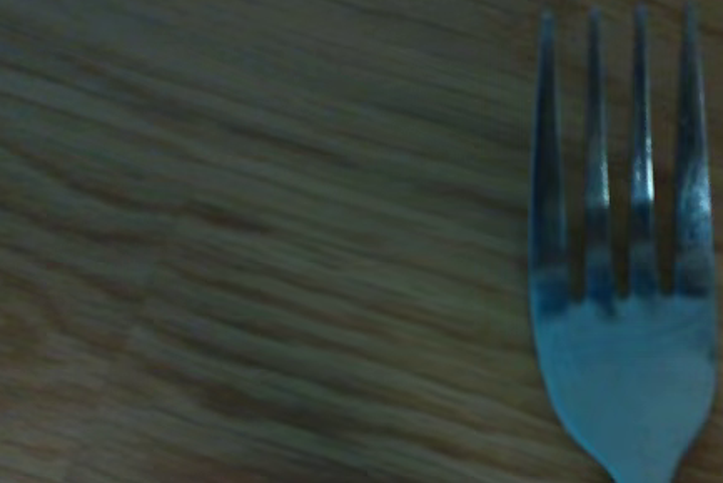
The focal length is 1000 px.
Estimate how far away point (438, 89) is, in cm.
15.7
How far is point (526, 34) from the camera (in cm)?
15.8
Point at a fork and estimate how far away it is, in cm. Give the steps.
Pixel: (625, 355)
Edges: (545, 380), (715, 373)
Size in pixels = √((715 - 545)² + (380 - 373)²) = 170 px
True size ≈ 2.5 cm
Distance from the camera = focal length × true size / size in pixels = 1000 × 2.5 / 170 = 14.7 cm
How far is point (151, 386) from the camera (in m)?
0.152
